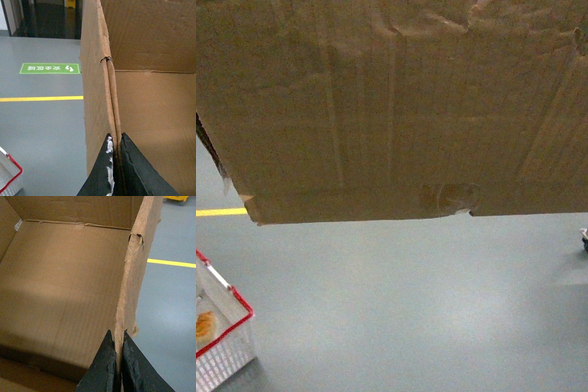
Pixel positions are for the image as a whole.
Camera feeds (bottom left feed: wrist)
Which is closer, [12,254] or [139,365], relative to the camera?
[139,365]

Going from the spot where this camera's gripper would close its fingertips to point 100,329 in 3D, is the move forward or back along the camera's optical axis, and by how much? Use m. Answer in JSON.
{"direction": "forward", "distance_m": 0.161}

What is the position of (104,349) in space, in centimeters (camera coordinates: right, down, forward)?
(0.3, 2.7, 7.8)

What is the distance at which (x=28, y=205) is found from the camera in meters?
0.34

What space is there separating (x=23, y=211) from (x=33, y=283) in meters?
0.17

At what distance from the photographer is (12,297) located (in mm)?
315

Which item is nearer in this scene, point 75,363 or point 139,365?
point 139,365

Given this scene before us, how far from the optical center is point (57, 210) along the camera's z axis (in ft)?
1.07

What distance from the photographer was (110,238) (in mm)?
317

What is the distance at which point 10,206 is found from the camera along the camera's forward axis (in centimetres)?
34.7

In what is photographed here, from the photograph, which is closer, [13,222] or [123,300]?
[123,300]

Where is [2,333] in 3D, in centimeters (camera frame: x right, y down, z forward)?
(-16.9, 7.0, 28.8)

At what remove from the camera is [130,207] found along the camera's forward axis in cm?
27.0

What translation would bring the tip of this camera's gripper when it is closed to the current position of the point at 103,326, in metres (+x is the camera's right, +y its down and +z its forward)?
(-0.001, 0.028, 0.162)

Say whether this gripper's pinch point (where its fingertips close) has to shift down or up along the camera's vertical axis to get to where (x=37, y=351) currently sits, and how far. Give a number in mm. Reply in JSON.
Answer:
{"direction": "down", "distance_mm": 69}

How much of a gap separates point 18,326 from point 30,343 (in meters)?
0.04

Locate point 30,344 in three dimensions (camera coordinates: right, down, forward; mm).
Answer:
(-112, 85, 272)

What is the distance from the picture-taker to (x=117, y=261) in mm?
295

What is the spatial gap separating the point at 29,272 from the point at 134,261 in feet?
0.93

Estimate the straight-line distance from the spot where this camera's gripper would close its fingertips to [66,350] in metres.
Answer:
0.18

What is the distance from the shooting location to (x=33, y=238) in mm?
359

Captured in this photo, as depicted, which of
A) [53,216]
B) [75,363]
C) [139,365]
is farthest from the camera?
[53,216]

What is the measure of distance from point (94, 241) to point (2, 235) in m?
0.20

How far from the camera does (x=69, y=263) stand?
32.1 cm

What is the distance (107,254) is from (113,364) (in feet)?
0.84

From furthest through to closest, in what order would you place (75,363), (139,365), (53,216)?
(53,216) → (75,363) → (139,365)

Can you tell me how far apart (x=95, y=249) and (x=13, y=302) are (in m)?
0.18
